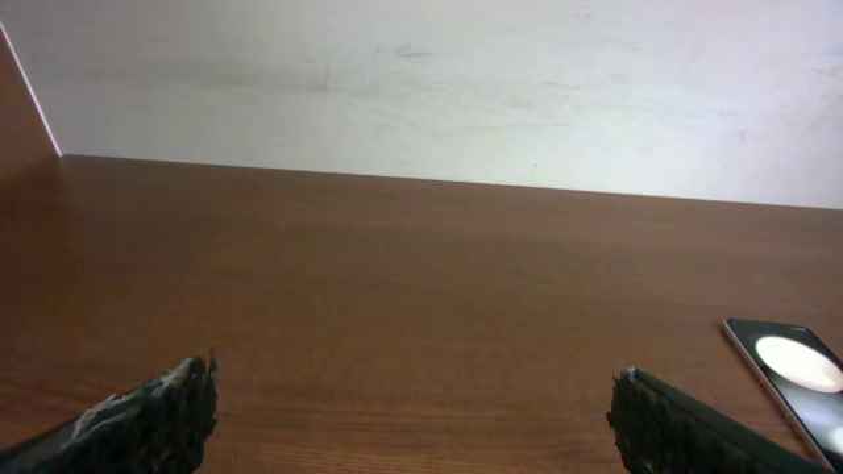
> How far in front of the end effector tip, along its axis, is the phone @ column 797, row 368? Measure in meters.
Roughly 0.183 m ahead of the tips.
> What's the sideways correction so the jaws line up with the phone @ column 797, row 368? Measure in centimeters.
29.4 cm to the right, approximately.
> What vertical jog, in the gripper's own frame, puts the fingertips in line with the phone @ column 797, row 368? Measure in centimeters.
It's 16.5 cm down in the gripper's frame.
